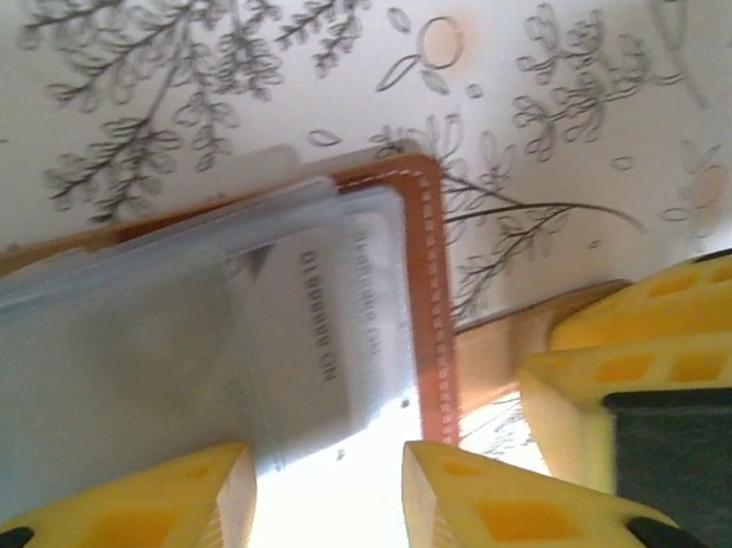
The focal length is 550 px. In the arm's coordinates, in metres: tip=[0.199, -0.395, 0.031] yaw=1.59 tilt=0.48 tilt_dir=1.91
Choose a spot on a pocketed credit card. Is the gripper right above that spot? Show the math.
Pocketed credit card: at (314, 324)
Spot straight below the gripper: (316, 448)
Offset right in the picture ~ 0.000 m
Offset up in the picture ~ 0.024 m
Picture right, in the arm's axes = (cos(yaw), sin(yaw)) = (cos(1.59), sin(1.59)) = (-0.019, 1.000)
Picture up, in the arm's axes = (-sin(yaw), cos(yaw)) = (-1.000, -0.019)
Move = offset right * picture right + offset up * picture up = 0.000 * (-0.019, 1.000) + 0.024 * (-1.000, -0.019) = (-0.024, 0.000) m
Goal = tip + move = (0.199, -0.395) + (-0.024, 0.000) = (0.175, -0.395) m
Distance to move = sqrt((-0.024)**2 + 0.000**2) = 0.024 m
Lined up (within 0.02 m)? 0.024 >= 0.02, so no
